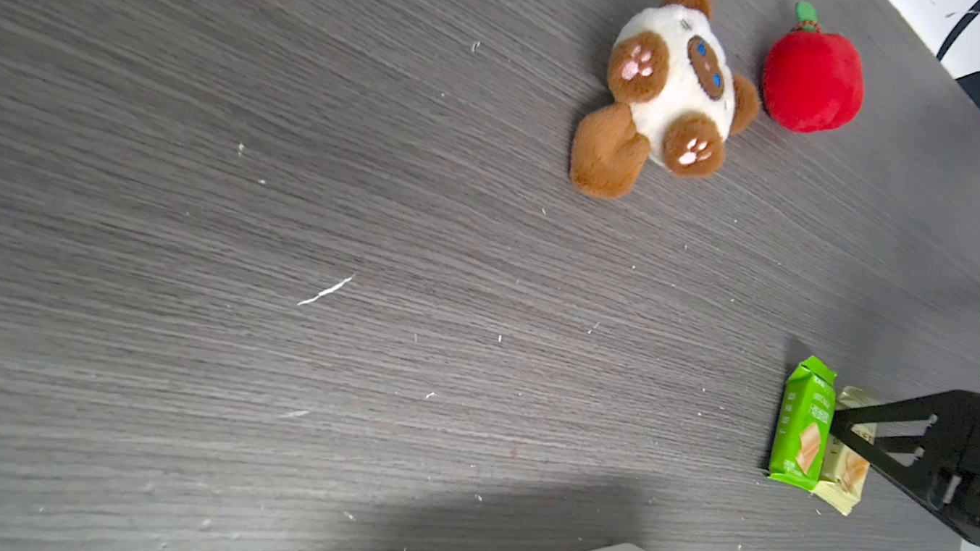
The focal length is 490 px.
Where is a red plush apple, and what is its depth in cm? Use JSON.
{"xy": [812, 77], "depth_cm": 29.7}
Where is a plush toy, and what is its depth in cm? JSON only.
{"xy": [672, 120], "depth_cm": 23.7}
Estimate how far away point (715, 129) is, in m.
0.232
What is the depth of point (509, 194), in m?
0.231
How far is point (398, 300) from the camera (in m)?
0.207
